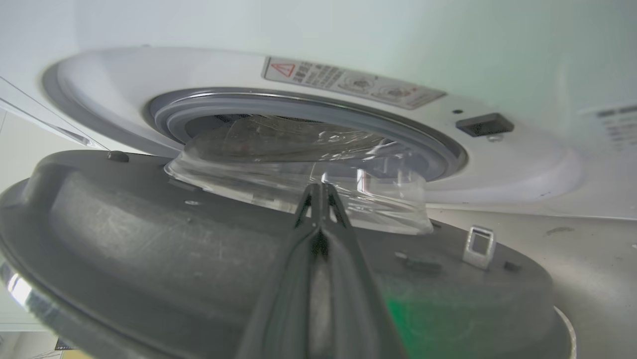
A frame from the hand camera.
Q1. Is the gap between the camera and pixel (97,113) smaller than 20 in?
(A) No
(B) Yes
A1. B

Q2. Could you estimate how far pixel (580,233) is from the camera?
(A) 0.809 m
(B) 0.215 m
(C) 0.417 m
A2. C

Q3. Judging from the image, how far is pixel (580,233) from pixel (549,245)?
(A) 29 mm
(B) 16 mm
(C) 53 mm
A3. C

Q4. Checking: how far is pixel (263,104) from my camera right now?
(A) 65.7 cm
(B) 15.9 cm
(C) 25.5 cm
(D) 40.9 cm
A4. B

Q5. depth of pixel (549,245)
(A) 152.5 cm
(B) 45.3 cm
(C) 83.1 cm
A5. B

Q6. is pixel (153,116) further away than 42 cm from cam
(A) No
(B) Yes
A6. A

